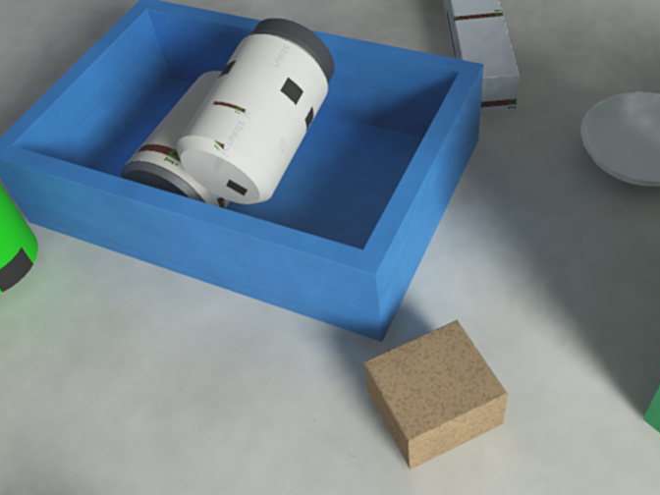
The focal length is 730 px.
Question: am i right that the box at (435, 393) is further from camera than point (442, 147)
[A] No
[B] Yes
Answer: [A]

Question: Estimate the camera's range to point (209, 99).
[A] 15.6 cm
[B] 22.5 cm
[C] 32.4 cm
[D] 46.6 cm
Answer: [D]

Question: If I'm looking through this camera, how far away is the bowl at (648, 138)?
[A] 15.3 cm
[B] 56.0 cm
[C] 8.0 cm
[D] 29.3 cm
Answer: [B]

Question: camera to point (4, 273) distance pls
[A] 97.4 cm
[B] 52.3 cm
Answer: [B]

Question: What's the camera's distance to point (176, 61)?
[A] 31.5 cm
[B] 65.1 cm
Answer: [B]

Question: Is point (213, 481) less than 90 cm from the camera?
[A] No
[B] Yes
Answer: [B]

